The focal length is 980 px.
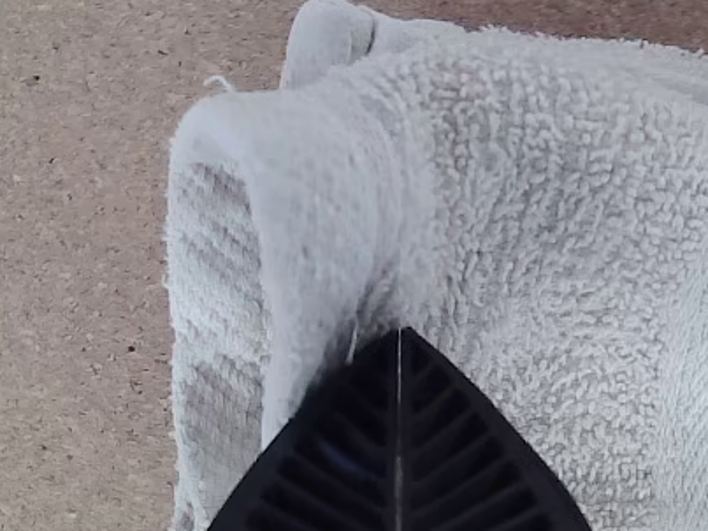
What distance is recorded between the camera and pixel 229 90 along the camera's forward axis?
16.9 centimetres

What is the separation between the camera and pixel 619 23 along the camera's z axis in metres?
0.17

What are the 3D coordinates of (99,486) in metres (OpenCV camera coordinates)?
(-0.049, 0.043, 0.176)

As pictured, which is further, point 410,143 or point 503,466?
point 410,143

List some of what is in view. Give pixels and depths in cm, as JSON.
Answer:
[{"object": "towel", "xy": [559, 217], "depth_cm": 16.0}]

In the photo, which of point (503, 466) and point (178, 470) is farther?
point (178, 470)

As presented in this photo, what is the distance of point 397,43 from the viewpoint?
0.16m

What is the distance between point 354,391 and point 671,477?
7.2 centimetres

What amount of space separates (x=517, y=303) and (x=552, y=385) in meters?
0.02

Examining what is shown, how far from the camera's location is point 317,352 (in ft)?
0.46

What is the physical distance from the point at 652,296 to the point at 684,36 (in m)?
0.05

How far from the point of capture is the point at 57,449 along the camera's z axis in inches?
6.91

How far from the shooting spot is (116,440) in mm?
175

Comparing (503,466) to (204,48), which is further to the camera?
(204,48)

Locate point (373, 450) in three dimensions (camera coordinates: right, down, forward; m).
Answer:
(0.002, 0.025, 0.126)

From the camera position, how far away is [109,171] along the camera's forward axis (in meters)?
0.17

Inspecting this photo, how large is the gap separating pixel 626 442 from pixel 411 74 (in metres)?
0.08

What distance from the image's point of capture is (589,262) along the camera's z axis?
16.3cm
